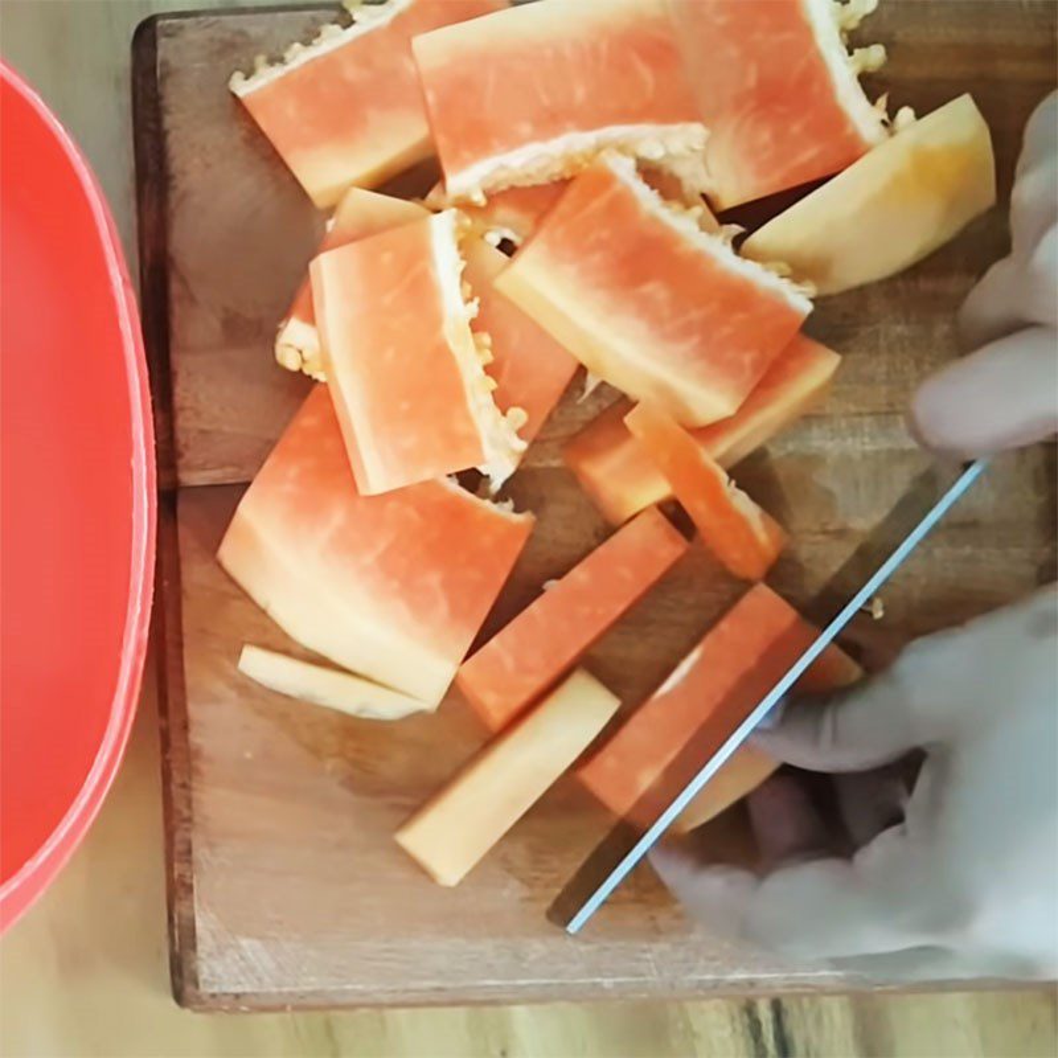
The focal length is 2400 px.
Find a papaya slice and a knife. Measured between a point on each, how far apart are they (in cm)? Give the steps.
Papaya slice: pixel (368, 558), depth: about 72.5 cm
Knife: pixel (776, 693), depth: about 72.4 cm
Difference in the image plane: about 13.0 cm
Depth difference = 72.5 - 72.4 = 0.1 cm
Distance = sqrt(difference in the image plane^2 + depth difference^2) = sqrt(13.0^2 + 0.1^2) = 13.0 cm
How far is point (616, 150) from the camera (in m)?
0.724
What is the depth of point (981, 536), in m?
0.749
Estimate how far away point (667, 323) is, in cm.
72.3
